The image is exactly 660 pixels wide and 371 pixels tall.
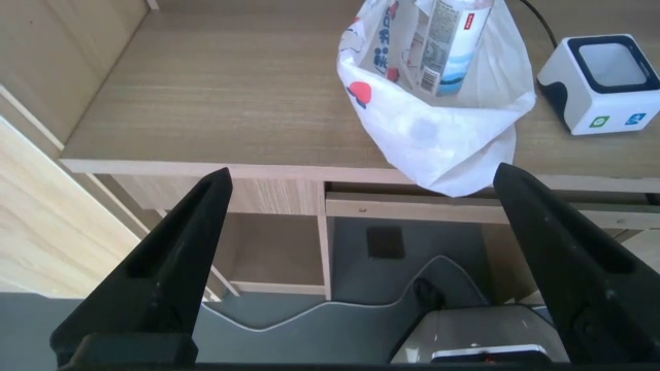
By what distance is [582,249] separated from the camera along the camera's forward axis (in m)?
0.09

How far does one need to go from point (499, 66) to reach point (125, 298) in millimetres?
497

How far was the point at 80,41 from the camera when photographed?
42.5 cm

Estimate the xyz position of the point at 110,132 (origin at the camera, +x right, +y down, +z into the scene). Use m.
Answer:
(-0.267, -0.075, 0.416)

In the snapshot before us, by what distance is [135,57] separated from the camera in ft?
1.62

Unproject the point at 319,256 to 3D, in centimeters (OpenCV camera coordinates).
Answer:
(-2.3, 17.4, 93.9)

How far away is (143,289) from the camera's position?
3.05 inches

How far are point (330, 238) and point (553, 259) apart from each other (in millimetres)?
583

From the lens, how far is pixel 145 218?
0.58m

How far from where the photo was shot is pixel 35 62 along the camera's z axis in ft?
1.21

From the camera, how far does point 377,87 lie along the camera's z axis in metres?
0.32

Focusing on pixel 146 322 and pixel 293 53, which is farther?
pixel 293 53

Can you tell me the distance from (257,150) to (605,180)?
401mm

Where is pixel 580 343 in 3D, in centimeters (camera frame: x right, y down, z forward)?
(6.4, 3.8, 8.5)

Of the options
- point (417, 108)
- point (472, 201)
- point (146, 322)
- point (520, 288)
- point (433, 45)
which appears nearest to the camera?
point (146, 322)

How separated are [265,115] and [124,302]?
0.38 meters

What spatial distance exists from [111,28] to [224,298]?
0.73 m

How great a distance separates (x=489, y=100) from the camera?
428 millimetres

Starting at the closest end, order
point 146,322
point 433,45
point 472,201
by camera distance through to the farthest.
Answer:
point 146,322, point 433,45, point 472,201

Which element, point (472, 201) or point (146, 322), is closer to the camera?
point (146, 322)

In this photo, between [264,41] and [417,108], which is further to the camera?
[264,41]

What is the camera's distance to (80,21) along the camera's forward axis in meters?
0.42

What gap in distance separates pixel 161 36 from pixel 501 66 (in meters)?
0.50
